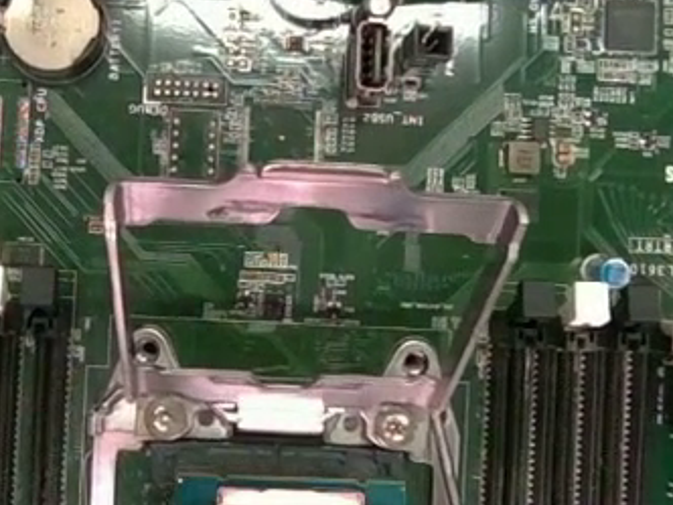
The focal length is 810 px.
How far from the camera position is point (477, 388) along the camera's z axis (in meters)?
0.172

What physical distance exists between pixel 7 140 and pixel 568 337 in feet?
0.401

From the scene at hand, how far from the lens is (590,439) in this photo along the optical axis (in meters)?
0.173

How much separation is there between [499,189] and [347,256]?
35 millimetres

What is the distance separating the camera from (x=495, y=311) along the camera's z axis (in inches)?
6.84

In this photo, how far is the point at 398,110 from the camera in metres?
0.173

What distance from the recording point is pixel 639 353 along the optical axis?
17.1cm

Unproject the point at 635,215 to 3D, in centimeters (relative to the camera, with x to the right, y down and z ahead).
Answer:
(6.3, -0.8, 18.0)

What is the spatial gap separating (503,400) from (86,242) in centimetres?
9.3

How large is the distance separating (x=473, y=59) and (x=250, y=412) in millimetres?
88

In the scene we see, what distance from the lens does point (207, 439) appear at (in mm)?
162

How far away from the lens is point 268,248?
0.551 feet

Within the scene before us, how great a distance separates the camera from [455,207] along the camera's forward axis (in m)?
0.174

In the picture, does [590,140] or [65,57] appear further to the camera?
[590,140]

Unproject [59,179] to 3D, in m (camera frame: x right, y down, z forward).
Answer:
(-0.057, -0.015, 0.162)

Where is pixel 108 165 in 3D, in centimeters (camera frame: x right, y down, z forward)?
(-4.7, -1.8, 16.3)

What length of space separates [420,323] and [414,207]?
0.024m

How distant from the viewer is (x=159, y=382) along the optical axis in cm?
15.9

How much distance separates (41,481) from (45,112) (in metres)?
0.076
